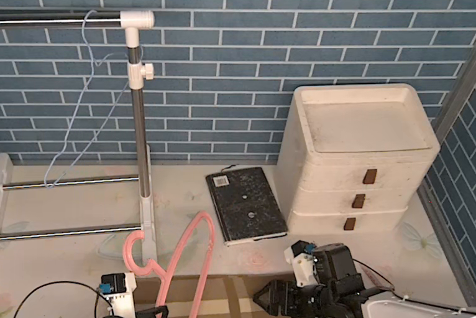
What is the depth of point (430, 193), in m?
1.240
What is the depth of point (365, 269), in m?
1.024
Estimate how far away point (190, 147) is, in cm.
123.3
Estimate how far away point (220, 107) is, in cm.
112.8
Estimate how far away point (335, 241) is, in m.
1.075
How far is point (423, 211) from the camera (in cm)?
114.8
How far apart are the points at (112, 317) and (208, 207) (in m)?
0.550
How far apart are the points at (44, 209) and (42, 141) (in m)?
0.202
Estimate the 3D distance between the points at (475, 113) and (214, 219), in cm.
65.0
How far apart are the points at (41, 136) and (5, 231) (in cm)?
26.9
